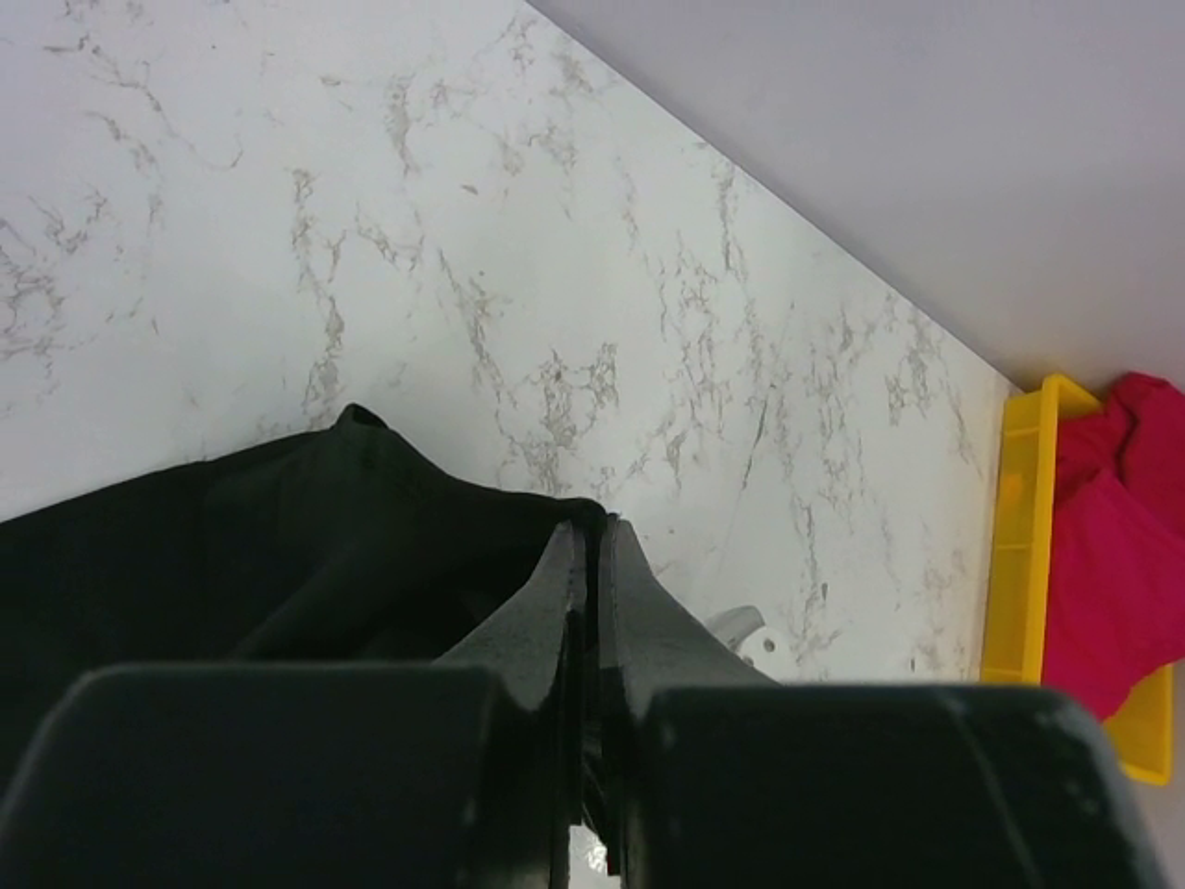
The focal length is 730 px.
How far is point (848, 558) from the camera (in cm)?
64.3
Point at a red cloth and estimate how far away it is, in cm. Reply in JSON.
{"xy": [1117, 573], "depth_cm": 70.4}
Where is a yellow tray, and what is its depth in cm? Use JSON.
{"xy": [1013, 634], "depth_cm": 68.6}
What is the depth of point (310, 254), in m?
0.452
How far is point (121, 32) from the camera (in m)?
0.417
